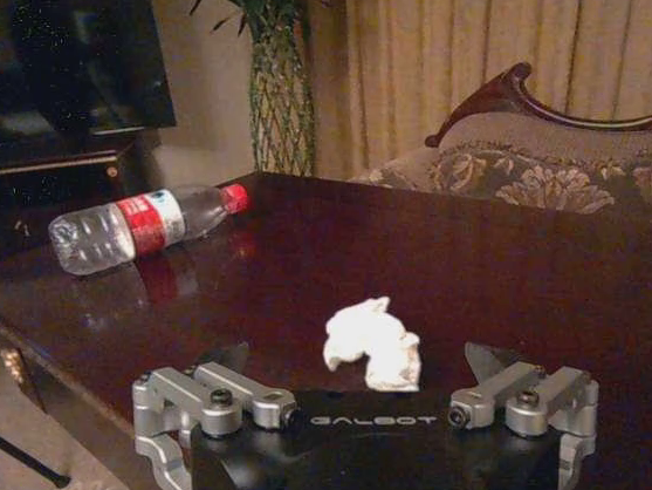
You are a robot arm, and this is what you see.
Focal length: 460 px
Query: depth of the spot at pixel (x=278, y=362)
In inches, please.
Result: 12.2
Query: Find the distance between the spot at pixel (x=254, y=278) and the spot at pixel (x=136, y=250). In inches, please.
Result: 5.3
Query: Quick sanity check: the spot at pixel (x=136, y=250) more than 9 inches out from the camera? Return a boolean.
Result: True
